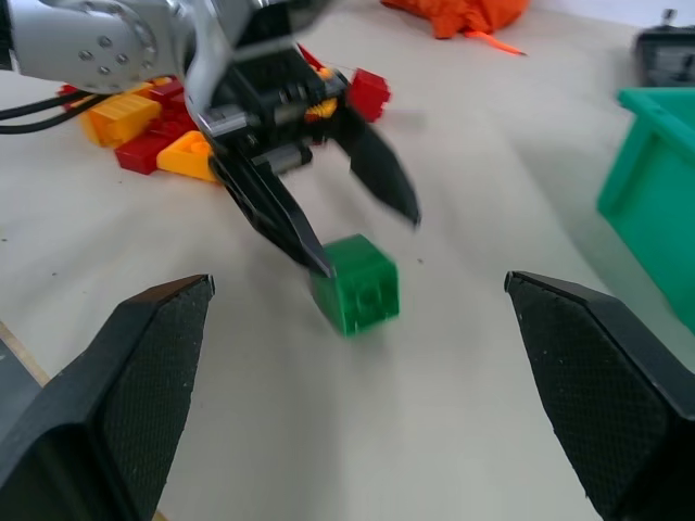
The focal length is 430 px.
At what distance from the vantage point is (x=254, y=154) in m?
0.204

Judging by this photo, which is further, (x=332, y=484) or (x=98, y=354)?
(x=332, y=484)

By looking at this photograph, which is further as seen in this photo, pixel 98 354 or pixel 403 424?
pixel 403 424

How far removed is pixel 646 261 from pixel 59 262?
1.124ft

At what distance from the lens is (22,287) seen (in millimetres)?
230

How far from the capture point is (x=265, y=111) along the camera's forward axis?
18.8cm

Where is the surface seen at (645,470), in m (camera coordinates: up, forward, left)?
(-0.030, 0.060, -0.043)

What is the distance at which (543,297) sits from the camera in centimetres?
8.8

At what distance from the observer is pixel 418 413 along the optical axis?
7.08 inches

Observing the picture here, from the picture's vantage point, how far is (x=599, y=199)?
0.286 m

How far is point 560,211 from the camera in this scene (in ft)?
0.940

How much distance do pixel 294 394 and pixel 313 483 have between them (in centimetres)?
3.8

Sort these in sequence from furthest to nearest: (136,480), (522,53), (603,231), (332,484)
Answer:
(522,53)
(603,231)
(332,484)
(136,480)

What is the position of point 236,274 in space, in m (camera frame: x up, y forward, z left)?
(-0.009, 0.238, 0.059)

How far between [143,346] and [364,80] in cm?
32.9

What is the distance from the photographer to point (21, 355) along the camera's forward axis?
19.9 centimetres

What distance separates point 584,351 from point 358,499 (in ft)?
0.382

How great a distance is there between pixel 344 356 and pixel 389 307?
3.2 centimetres

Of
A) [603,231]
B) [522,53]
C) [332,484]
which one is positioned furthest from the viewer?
[522,53]

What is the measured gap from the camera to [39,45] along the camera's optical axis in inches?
8.12

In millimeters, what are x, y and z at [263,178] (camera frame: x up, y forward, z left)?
(35, 191, 35)

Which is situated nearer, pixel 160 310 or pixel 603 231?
pixel 160 310
